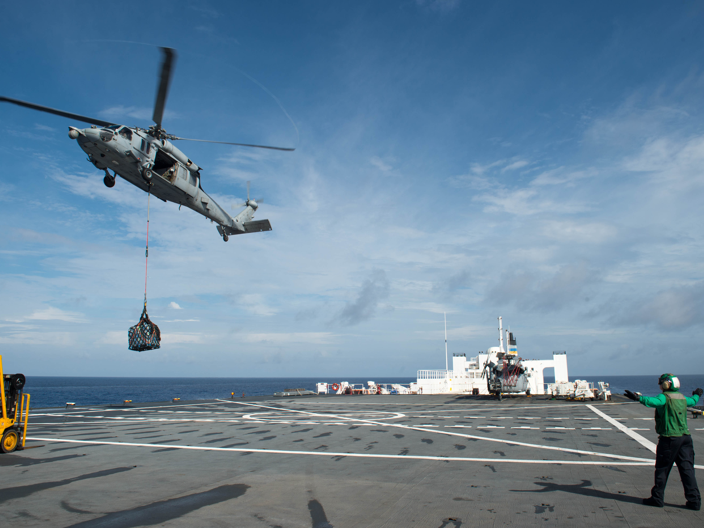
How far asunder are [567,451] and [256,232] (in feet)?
69.0

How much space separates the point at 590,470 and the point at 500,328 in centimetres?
4207

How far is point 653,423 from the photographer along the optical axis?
19.4m

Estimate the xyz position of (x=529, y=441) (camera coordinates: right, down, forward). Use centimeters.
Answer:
(631, 631, 1531)

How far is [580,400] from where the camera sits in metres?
37.0

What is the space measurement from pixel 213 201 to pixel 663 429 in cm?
2242

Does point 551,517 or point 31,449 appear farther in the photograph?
point 31,449

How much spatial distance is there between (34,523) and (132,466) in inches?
191

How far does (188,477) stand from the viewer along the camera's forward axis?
1071 cm

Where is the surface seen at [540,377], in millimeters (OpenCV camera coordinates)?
(22695, 13693, 51989)

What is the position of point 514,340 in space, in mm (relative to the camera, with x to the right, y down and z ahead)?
(19916, 9445, 52902)

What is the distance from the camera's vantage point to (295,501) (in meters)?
8.56

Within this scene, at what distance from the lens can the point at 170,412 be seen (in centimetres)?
2849

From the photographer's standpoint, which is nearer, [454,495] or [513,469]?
[454,495]

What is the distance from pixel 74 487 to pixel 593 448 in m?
14.6

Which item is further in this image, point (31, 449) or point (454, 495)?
point (31, 449)

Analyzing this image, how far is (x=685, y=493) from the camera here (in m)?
7.50

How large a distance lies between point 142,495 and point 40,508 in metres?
1.72

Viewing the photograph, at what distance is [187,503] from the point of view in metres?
8.54

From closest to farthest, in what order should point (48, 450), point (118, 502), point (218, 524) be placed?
point (218, 524) → point (118, 502) → point (48, 450)

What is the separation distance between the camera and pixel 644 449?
13.4 m

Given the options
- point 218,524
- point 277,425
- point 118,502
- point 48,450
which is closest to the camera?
point 218,524

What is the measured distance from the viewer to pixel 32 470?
455 inches
